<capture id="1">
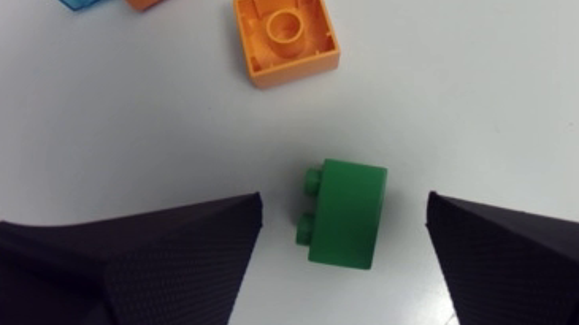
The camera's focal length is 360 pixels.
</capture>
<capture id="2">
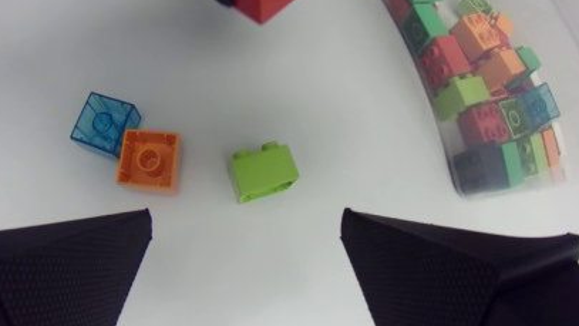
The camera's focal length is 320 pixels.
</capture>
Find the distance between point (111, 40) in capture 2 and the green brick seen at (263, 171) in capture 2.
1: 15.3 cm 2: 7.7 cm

1: 15.3 cm

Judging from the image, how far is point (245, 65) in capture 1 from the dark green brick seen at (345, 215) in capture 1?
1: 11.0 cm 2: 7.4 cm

2: 7.4 cm

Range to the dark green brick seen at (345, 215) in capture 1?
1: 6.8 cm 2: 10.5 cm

2: 10.5 cm

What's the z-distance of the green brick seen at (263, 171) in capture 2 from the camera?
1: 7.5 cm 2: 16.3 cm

2: 16.3 cm

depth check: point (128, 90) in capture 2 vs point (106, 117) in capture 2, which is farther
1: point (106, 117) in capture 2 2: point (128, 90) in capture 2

2: point (128, 90) in capture 2

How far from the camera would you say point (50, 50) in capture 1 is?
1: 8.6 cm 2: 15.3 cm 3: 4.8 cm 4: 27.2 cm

2: 15.3 cm

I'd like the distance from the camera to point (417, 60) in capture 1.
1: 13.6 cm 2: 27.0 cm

1: 13.6 cm

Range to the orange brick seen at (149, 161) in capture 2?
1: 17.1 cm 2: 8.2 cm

1: 17.1 cm

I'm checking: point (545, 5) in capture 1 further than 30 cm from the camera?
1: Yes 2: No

2: No

